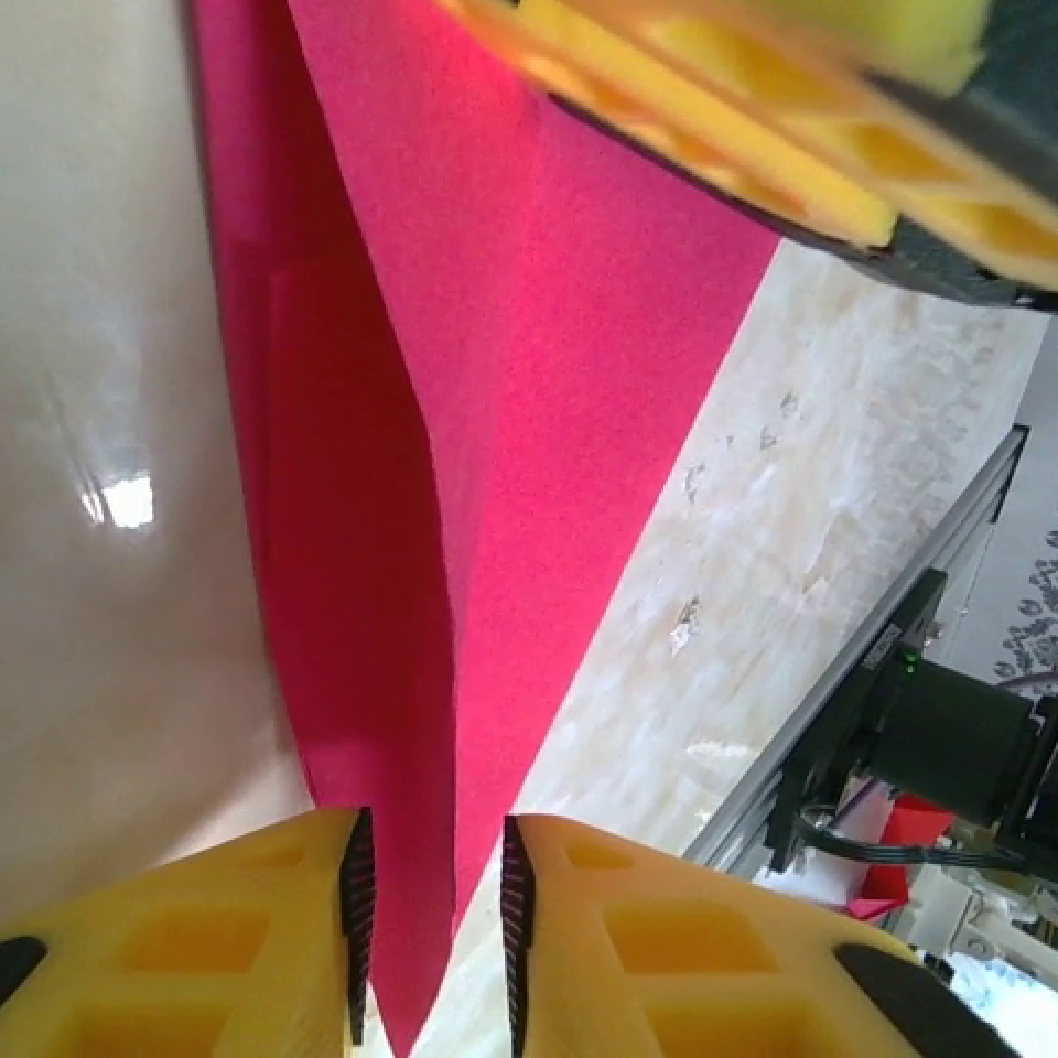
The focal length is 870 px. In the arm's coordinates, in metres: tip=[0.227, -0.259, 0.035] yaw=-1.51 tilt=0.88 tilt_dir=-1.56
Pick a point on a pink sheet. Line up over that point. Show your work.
Pink sheet: pixel (483, 309)
Going straight down, the gripper lands at: (335, 784)
Offset right in the picture: about 0.026 m
Offset up in the picture: about 0.052 m
Picture right, in the arm's axes = (cos(yaw), sin(yaw)) = (cos(-1.51), sin(-1.51)) = (0.061, -0.998)
Picture up, in the arm's axes = (-sin(yaw), cos(yaw)) = (0.998, 0.061)
Move = offset right * picture right + offset up * picture up = 0.026 * (0.061, -0.998) + 0.052 * (0.998, 0.061) = (0.053, -0.023) m
Goal = tip + move = (0.227, -0.259) + (0.053, -0.023) = (0.280, -0.282) m
Length of the move = sqrt(0.053^2 + (-0.023)^2) = 0.058 m
Lined up to begin with (within 0.02 m)? 0.058 >= 0.02, so no
